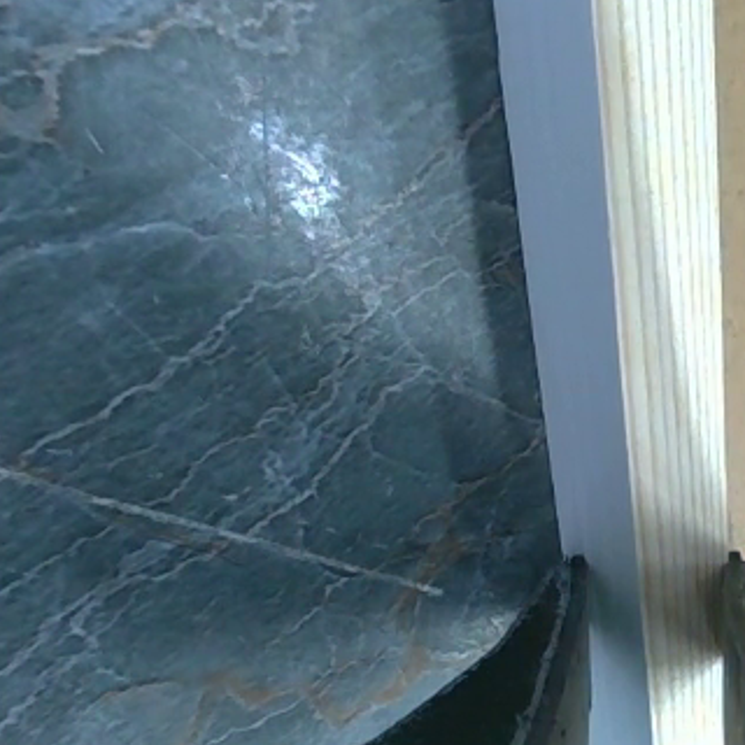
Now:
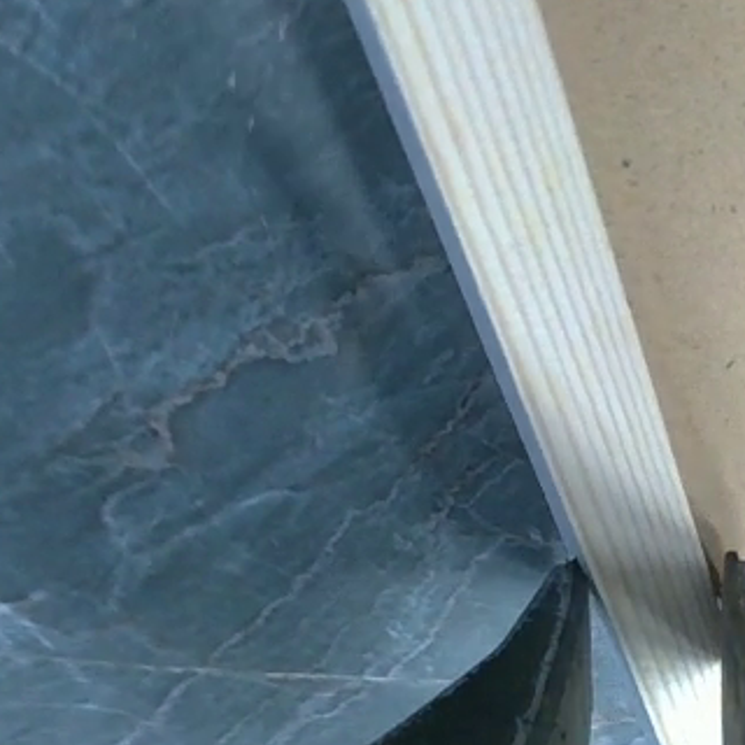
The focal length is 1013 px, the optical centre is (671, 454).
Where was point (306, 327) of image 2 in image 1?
[269, 6]
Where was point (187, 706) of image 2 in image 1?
out of view
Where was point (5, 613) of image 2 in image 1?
out of view
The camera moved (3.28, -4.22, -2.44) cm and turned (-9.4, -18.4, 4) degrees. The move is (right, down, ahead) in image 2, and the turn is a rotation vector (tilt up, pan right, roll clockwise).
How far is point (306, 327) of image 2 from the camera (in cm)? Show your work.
In image 1: (269, 6)
Lens distortion: small
With the camera's turn undone = (269, 6) rotated by (9.4, 18.4, -4) degrees = (560, -146)
Disparity in y = -146 − 327 = -473 px
Pixels from centre = -146 − 454 = -600 px
Depth = (focal length × move down − pixels from centre × move ahead) / disparity = (1013 × (-4.22) − (-600) × (-2.44)) / (-473) = (-4274.86 − 1464) / (-473) = -5738.86 / (-473) = 12.1 cm
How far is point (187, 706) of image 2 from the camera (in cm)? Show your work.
In image 1: out of view, so can't triangulate
Estimated depth ≈ 14.0 cm
